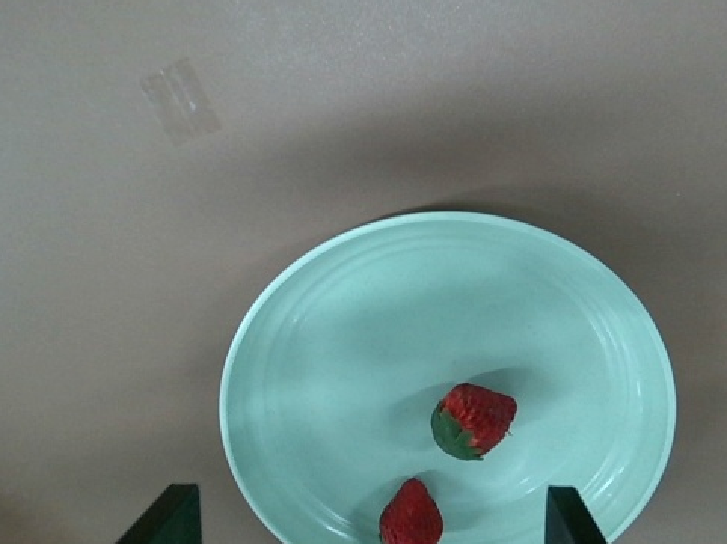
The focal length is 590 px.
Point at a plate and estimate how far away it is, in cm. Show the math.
Location: (317, 392)
Opposite edges: (219, 406), (674, 406)
Size in pixels = 674 − 219 = 455 px
Real size ≈ 19.3 cm
Distance = focal length × real size / size in pixels = 590 × 19.3 / 455 = 25.0 cm
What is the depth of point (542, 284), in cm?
25.0
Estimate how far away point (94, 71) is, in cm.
23.1
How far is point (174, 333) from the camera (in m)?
0.269
